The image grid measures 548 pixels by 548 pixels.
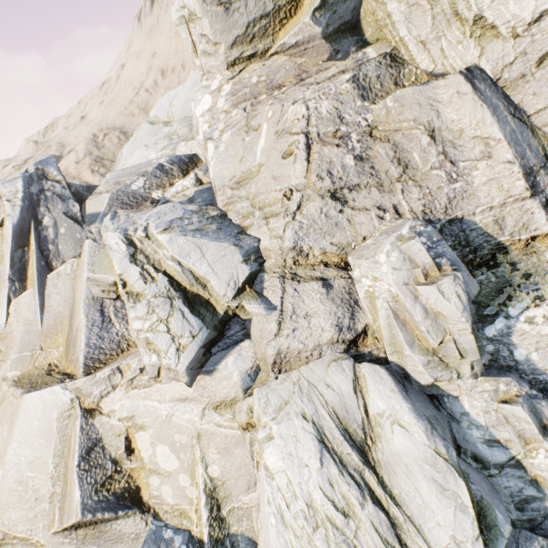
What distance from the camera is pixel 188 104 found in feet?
58.1

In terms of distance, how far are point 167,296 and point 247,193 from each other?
14.3 ft

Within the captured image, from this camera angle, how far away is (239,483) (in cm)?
759

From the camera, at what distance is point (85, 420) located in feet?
28.1

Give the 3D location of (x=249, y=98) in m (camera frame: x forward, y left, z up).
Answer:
(10.81, 0.96, 6.91)

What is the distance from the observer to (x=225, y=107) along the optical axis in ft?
36.6

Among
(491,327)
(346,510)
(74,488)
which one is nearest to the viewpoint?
(346,510)

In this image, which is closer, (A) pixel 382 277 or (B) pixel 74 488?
(A) pixel 382 277

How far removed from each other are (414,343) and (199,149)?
10.7m

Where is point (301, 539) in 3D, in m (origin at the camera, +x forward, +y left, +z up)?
(5.96, -0.61, -5.78)

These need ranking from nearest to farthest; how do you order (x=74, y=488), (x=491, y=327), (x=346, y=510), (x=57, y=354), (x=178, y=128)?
(x=346, y=510) → (x=491, y=327) → (x=74, y=488) → (x=57, y=354) → (x=178, y=128)

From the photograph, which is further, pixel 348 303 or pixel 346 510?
pixel 348 303

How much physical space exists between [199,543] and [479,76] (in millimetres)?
15447

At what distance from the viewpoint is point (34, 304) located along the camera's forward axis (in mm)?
10352

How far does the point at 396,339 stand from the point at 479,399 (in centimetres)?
223

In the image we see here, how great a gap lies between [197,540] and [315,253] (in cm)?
860

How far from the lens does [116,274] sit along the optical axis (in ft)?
28.8

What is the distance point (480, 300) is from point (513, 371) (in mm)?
1888

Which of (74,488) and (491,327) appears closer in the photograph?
(491,327)

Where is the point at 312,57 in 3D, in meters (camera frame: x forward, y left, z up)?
(10.25, -1.46, 8.09)

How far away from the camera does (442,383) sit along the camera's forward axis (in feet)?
22.7

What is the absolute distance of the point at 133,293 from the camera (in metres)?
8.51

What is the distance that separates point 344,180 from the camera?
859 cm
